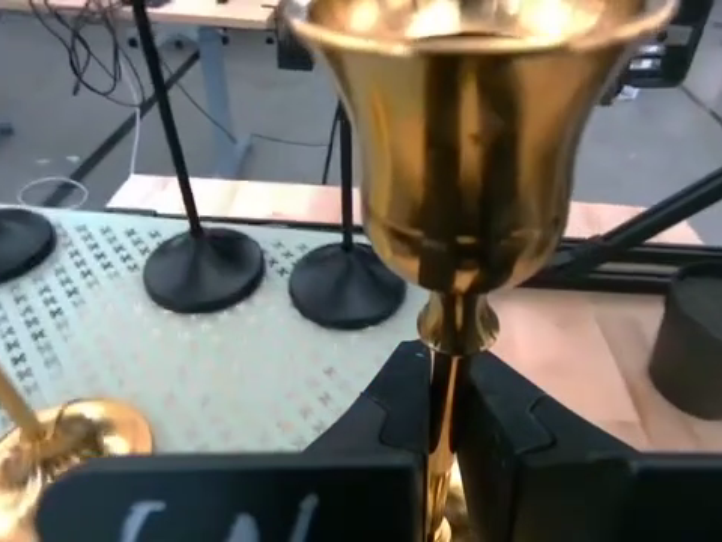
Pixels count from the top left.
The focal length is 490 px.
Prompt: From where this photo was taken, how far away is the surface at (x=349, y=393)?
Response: 234 millimetres

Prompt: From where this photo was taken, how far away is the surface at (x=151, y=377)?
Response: 241 millimetres

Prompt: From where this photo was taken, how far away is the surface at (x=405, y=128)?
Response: 63 millimetres

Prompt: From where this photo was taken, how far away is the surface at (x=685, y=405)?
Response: 399 millimetres

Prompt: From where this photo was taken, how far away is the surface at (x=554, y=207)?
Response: 70 millimetres

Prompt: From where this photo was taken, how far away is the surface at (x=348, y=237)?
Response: 279 millimetres

